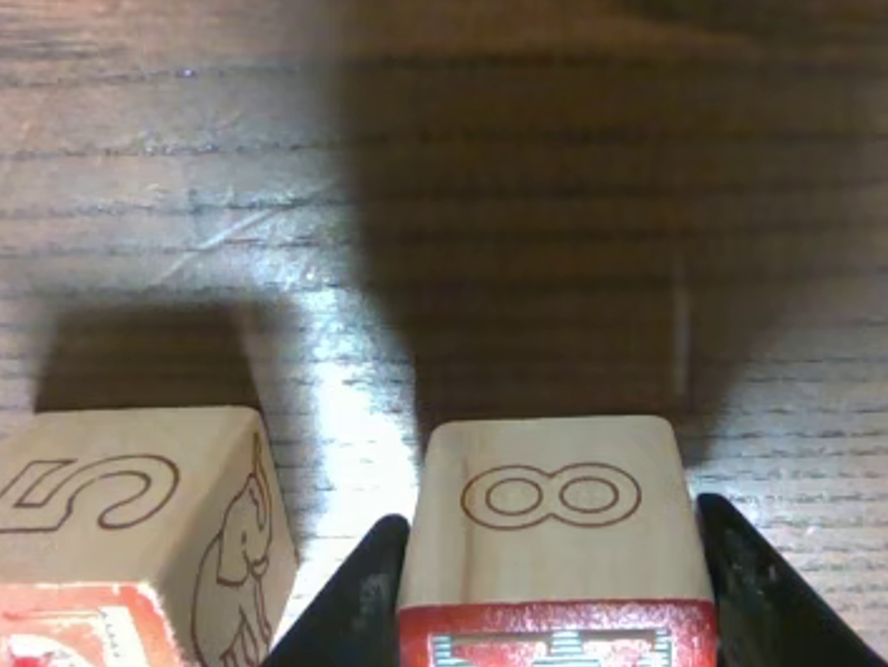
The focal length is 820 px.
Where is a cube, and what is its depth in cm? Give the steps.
Position in the image: (554, 610)
Opposite edges: (403, 576), (705, 576)
Size in pixels = 705 - 403 = 302 px
Physical size: about 2.9 cm
Distance = focal length * physical size / size in pixels = 820 * 2.9 / 302 = 7.9 cm
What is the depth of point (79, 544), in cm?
7.9
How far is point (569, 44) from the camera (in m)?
0.084
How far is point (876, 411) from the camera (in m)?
0.100
